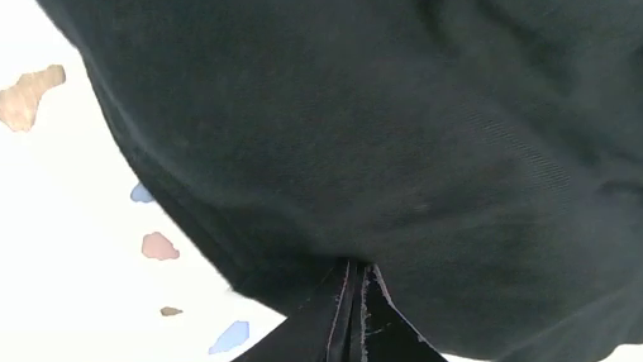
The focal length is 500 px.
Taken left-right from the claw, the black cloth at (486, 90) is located 3.7 centimetres to the right.
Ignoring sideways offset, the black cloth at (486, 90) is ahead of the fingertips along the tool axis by 3.2 centimetres.
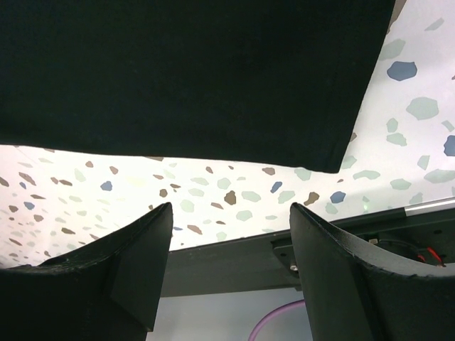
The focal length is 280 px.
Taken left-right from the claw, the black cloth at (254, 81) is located 1.5 centimetres to the right.
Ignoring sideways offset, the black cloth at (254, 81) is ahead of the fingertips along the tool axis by 7.7 centimetres.
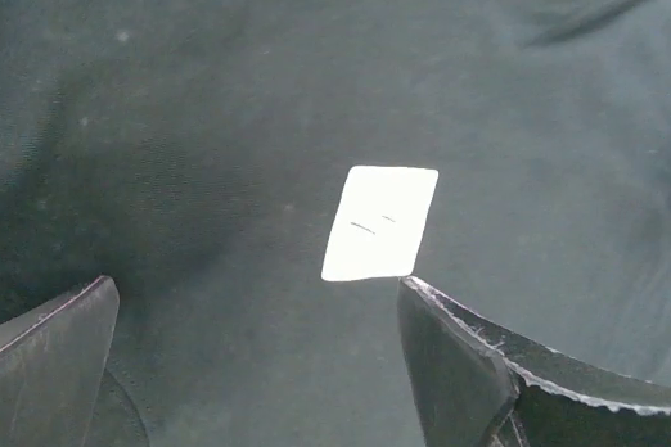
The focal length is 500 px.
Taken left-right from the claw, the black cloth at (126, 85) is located 3.5 centimetres to the left.
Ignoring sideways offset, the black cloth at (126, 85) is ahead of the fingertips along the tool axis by 3.9 centimetres.
